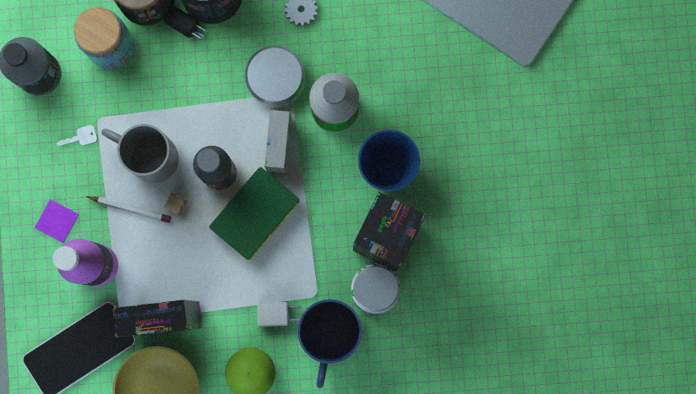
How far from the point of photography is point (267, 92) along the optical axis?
196.9cm

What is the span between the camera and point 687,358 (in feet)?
6.478

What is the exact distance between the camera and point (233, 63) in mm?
2010

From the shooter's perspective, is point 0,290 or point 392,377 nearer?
point 392,377

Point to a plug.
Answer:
(182, 22)

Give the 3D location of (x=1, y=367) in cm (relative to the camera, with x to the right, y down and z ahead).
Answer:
(-66.9, 32.9, 268.1)

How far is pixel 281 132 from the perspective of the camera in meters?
1.931

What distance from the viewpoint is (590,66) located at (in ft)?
6.597

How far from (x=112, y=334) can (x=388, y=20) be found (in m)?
0.599

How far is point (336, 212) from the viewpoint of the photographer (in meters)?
1.992

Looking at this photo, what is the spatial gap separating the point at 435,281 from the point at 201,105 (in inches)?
16.54

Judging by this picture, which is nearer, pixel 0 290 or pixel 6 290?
pixel 6 290

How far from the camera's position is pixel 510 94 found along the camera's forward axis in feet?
6.585

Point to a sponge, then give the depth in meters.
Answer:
[254,213], 1.955 meters

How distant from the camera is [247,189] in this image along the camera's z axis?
1.958 m

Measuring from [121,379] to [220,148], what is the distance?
14.18 inches

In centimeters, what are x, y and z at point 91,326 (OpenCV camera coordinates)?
(-36.3, 18.3, 196.9)

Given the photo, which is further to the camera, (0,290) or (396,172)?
(0,290)

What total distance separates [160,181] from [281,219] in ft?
0.608
